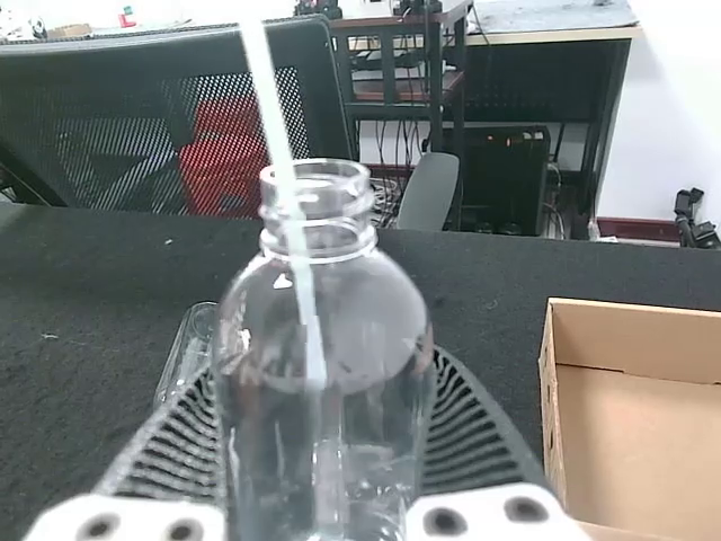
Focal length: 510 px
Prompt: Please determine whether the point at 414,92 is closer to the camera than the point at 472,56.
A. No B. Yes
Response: B

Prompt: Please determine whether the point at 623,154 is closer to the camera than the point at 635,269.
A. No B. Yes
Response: A

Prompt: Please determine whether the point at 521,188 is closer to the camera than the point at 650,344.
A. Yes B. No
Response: B

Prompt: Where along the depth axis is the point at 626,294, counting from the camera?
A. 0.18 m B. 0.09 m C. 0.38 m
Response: C

